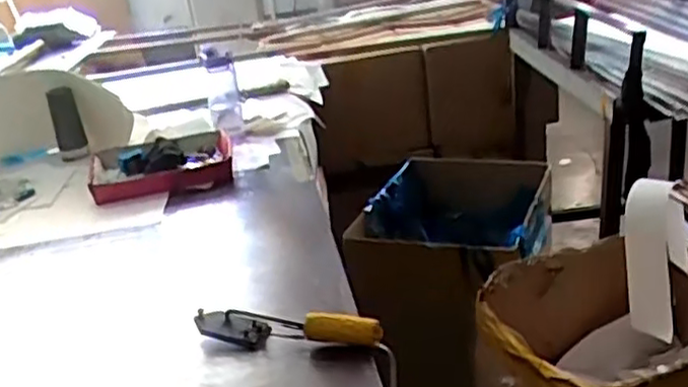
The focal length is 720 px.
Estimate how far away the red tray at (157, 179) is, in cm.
163.3
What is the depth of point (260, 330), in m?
0.976
